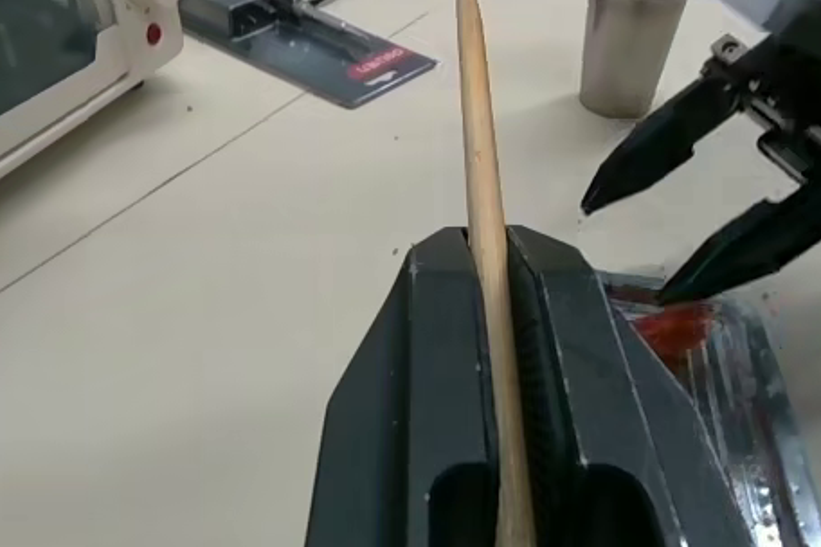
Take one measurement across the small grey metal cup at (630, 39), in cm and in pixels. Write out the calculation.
Physical span ≈ 5.1 cm
Opposite edges: (585, 35), (669, 43)
Span in pixels = √((669 - 585)² + (43 - 35)²) = 84 px
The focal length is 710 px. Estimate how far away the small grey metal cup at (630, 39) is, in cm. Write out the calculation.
Distance from the camera = focal length × physical span / span in pixels = 710 × 5.1 / 84 = 43.1 cm
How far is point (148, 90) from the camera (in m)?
0.457
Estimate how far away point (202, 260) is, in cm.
32.8
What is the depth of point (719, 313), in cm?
29.6
